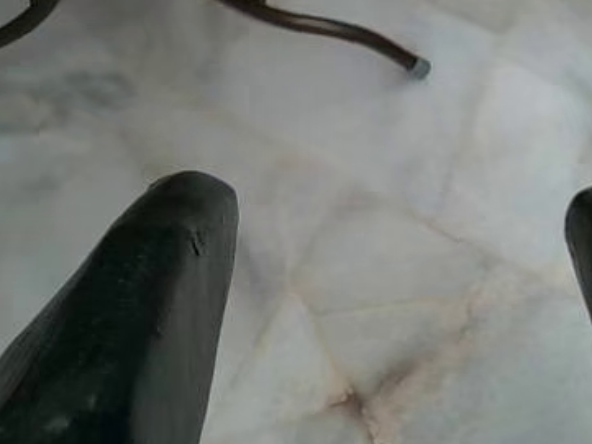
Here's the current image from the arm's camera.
Query: is the spot at 141,171 further away than 570mm from cam
(Y/N)
Result: Y
Query: is the spot at 148,205 further away than 140mm from cam
(Y/N)
Result: N
Query: is the spot at 205,125 further away than 1200mm from cam
(Y/N)
Result: N
Query: is the spot at 282,421 further away than 300mm from cam
(Y/N)
Result: Y
Query: is the spot at 510,67 further away than 490mm from cam
(Y/N)
Result: Y
Query: is the spot at 499,82 further away than 2000mm from cam
(Y/N)
Result: N
